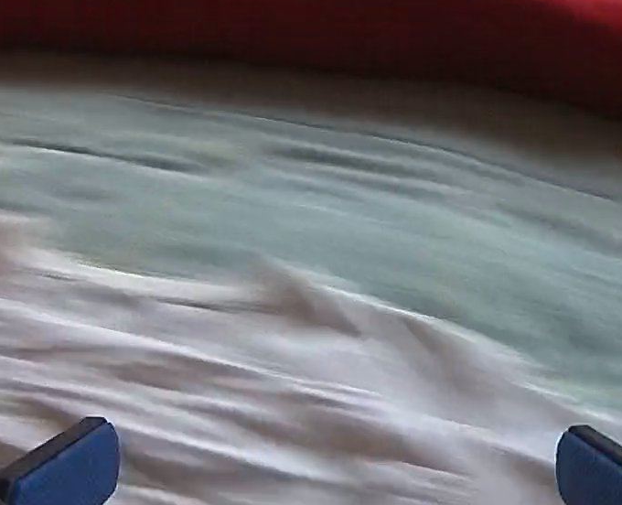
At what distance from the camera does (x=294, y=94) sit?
55.2cm

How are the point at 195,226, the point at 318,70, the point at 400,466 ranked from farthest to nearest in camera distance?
1. the point at 318,70
2. the point at 195,226
3. the point at 400,466

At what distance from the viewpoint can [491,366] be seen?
0.285 metres

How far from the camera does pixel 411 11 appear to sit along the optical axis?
57.0cm

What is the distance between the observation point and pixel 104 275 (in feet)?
1.082

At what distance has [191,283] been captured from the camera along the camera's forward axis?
327mm

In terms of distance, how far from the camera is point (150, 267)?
34.4 centimetres

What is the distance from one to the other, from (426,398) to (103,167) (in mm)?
274

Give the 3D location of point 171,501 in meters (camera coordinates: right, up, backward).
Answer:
(-0.049, -0.086, -0.221)

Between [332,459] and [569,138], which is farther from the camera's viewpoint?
[569,138]

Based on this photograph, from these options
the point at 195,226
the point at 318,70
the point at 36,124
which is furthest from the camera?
the point at 318,70

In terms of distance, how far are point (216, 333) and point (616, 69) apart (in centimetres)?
45.9

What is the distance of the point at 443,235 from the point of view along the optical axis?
0.386 meters

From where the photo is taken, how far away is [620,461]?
108 mm

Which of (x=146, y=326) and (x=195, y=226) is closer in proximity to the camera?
(x=146, y=326)

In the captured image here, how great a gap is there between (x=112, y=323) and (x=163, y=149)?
0.192 m

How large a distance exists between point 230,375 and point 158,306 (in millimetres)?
58

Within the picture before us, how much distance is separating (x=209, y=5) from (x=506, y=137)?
0.961ft

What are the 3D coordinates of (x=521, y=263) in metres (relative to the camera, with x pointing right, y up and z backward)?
(0.119, -0.006, -0.373)

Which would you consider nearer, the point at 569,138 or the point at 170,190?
the point at 170,190

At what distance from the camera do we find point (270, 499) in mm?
223

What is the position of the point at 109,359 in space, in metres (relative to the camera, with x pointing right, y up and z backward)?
(-0.086, -0.045, -0.277)

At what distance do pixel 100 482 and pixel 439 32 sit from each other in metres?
0.530
